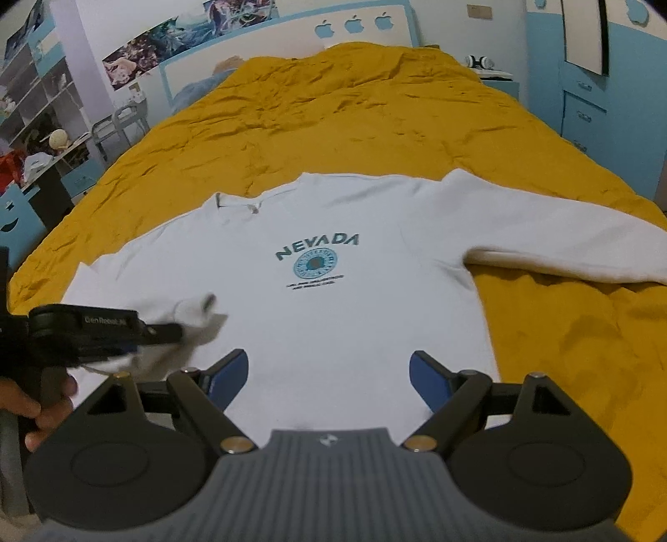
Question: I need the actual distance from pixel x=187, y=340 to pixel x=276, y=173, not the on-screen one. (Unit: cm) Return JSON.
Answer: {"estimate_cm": 35.7}

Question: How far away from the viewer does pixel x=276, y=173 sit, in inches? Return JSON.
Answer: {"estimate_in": 20.9}

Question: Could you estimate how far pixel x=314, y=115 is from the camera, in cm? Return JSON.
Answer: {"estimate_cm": 79.8}

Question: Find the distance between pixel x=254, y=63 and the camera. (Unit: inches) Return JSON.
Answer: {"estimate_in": 45.9}

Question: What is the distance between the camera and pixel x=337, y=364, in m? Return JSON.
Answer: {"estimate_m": 0.226}

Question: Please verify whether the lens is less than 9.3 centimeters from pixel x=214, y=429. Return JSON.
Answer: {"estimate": true}

